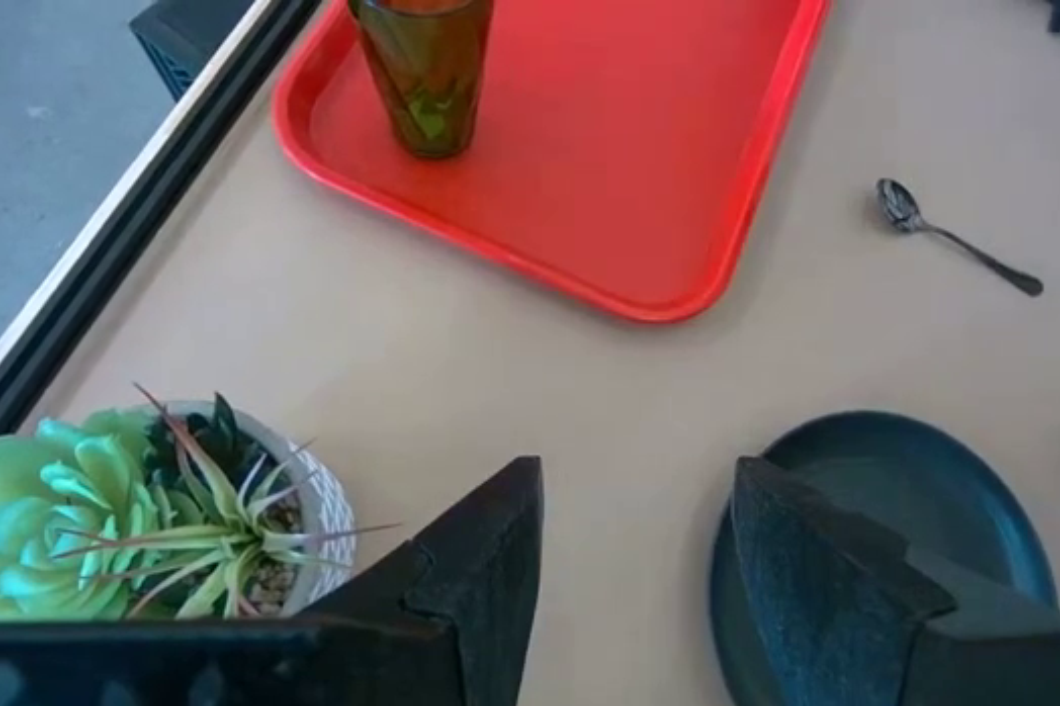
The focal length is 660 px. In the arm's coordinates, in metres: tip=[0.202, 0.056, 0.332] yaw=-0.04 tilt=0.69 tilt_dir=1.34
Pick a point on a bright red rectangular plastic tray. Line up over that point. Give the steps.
Bright red rectangular plastic tray: at (599, 191)
Where the gripper would land: (516, 569)
Error right in the image: about 0.053 m
Error up in the image: about 0.279 m
Image right, in the arm's axes = (cos(yaw), sin(yaw)) = (cos(-0.04), sin(-0.04)) = (0.999, -0.040)
Image up, in the arm's axes = (-sin(yaw), cos(yaw)) = (0.040, 0.999)
Move = error right * image right + error up * image up = 0.053 * (0.999, -0.040) + 0.279 * (0.040, 0.999) = (0.064, 0.277) m
Goal = tip + move = (0.202, 0.056) + (0.064, 0.277) = (0.266, 0.333) m
Length of the move = sqrt(0.064^2 + 0.277^2) = 0.284 m
Already lined up (within 0.02 m)? 0.284 >= 0.02, so no
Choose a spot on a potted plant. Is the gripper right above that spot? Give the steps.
Potted plant: at (158, 512)
Where the gripper would land: (516, 569)
Error right in the image: about -0.155 m
Error up in the image: about 0.014 m
Image right, in the arm's axes = (cos(yaw), sin(yaw)) = (cos(-0.04), sin(-0.04)) = (0.999, -0.040)
Image up, in the arm's axes = (-sin(yaw), cos(yaw)) = (0.040, 0.999)
Move = error right * image right + error up * image up = -0.155 * (0.999, -0.040) + 0.014 * (0.040, 0.999) = (-0.154, 0.020) m
Goal = tip + move = (0.202, 0.056) + (-0.154, 0.020) = (0.048, 0.076) m
Length of the move = sqrt((-0.154)^2 + 0.020^2) = 0.155 m
Lined up (within 0.02 m)? 0.155 >= 0.02, so no
